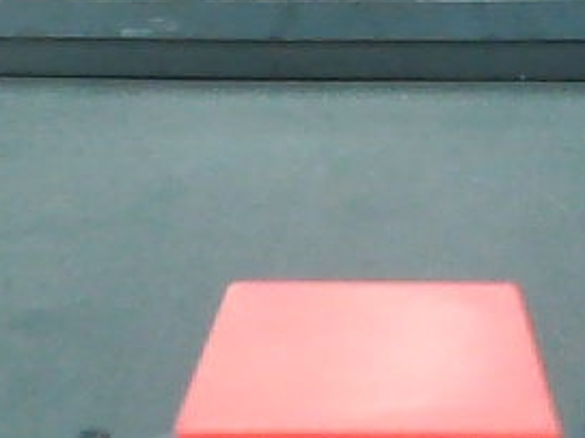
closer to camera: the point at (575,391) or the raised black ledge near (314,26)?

The nearer to the camera, of the point at (575,391) and the raised black ledge near (314,26), is the point at (575,391).

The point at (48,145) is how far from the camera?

In camera coordinates, the point at (48,145) has a depth of 905mm.

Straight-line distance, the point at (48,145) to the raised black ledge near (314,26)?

Straight-line distance, the point at (48,145) to the raised black ledge near (314,26): 265mm.

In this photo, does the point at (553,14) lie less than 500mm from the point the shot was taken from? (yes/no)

no

